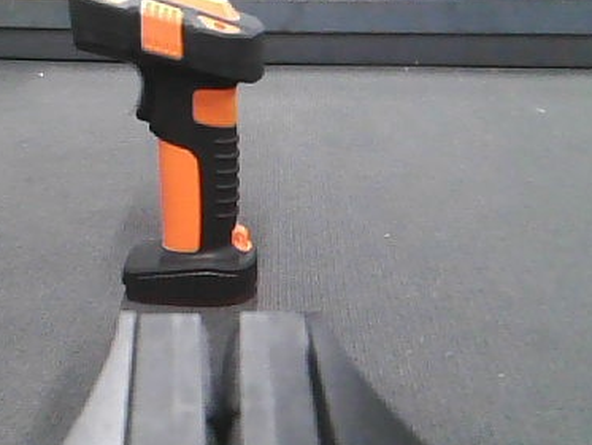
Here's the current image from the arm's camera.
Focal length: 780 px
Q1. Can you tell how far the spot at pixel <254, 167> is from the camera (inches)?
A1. About 25.5 in

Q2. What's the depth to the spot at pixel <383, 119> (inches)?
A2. About 30.2 in

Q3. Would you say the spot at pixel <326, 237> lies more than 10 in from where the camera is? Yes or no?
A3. Yes

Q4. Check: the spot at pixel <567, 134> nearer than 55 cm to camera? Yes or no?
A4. No

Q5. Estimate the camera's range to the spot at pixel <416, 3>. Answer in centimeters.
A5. About 92.9 cm

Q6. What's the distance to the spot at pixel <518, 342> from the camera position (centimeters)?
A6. About 42.9 cm

